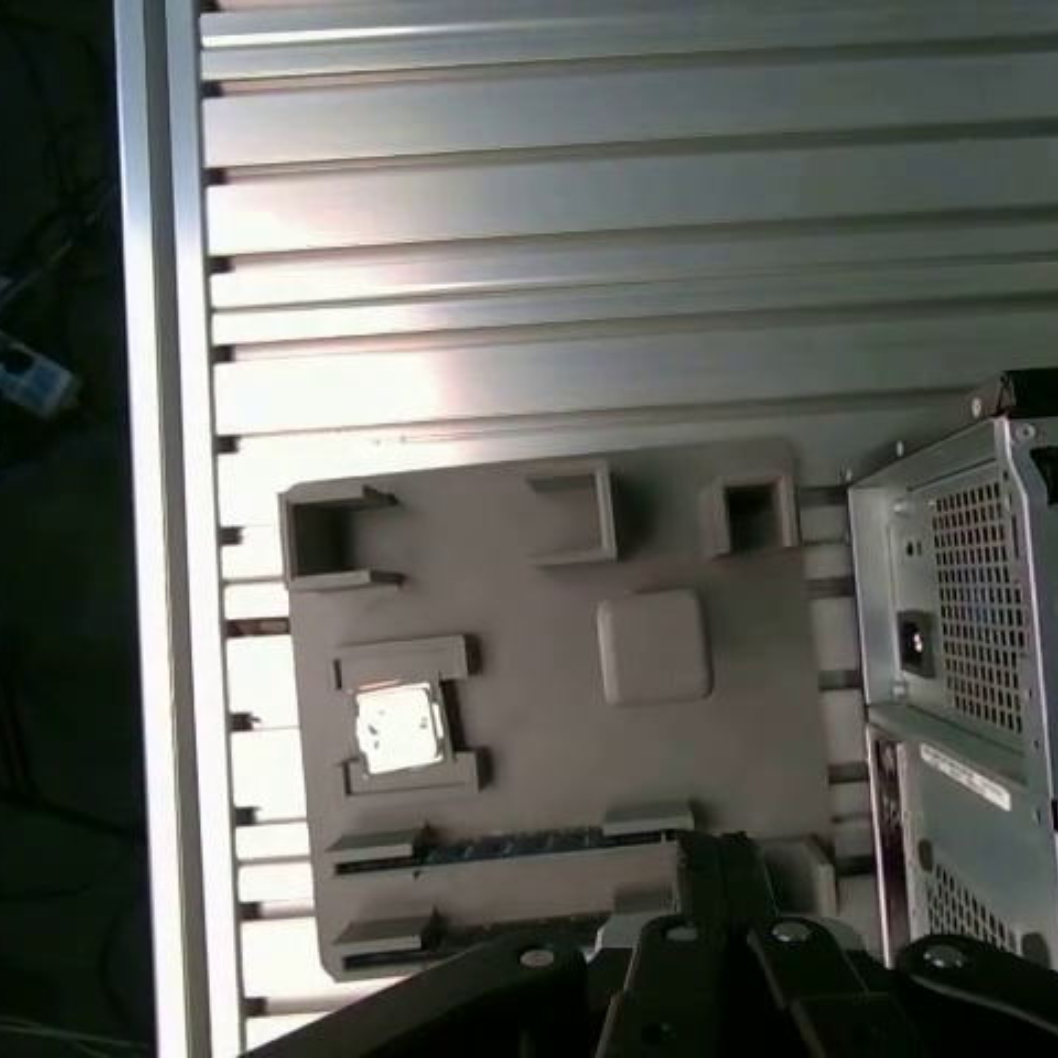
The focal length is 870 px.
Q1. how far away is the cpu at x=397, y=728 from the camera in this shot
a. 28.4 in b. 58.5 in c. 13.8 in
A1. c

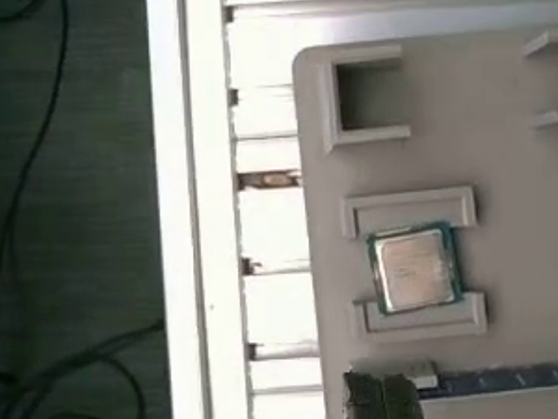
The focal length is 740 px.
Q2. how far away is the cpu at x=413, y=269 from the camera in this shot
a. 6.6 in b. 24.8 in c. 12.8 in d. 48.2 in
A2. c

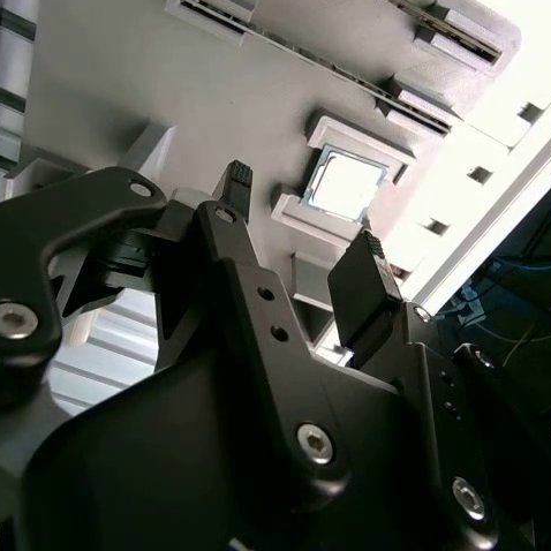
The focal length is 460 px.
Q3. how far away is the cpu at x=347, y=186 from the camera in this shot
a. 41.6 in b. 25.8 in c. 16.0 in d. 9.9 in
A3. d

